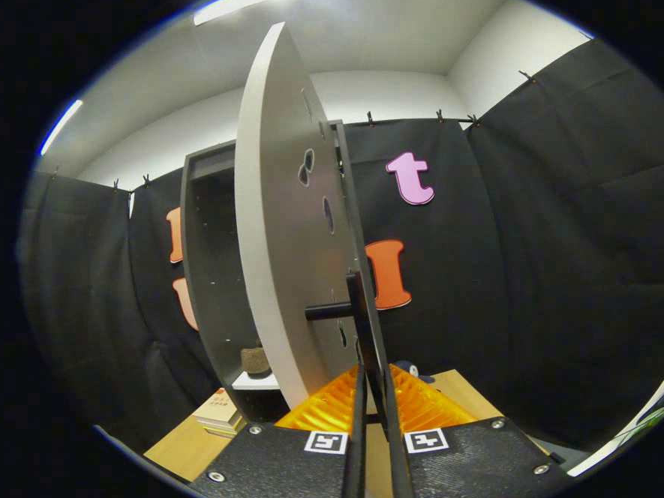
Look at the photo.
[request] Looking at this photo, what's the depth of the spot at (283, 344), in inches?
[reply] About 4.4 in
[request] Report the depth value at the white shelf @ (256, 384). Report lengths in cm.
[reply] About 43.3 cm
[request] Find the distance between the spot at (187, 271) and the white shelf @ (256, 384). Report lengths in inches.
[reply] About 11.8 in
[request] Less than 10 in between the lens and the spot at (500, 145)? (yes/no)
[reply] No
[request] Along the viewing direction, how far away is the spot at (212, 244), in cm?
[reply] About 55.0 cm
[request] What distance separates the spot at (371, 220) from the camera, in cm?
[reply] About 92.1 cm
